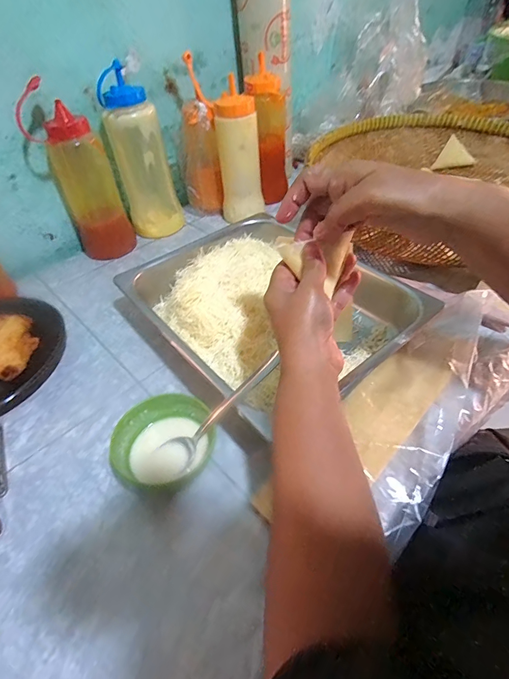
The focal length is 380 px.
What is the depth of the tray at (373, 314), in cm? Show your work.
Endpoints: (213, 232), (353, 389)
Physical size ≈ 26.8 cm
Apparent size = √((353 - 213)² + (389 - 232)²) = 210 px
Depth = focal length × physical size / apparent size = 380 × 26.8 / 210 = 48.5 cm
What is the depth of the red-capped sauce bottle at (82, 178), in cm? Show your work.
Endpoints: (30, 78), (124, 255)
Physical size ≈ 31.9 cm
Apparent size = √((124 - 30)² + (255 - 78)²) = 200 px
Depth = focal length × physical size / apparent size = 380 × 31.9 / 200 = 60.6 cm
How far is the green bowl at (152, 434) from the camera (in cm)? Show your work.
Endpoints: (109, 441), (214, 441)
Physical size ≈ 9.9 cm
Apparent size = 214 - 109 = 105 px
Depth = focal length × physical size / apparent size = 380 × 9.9 / 105 = 35.8 cm
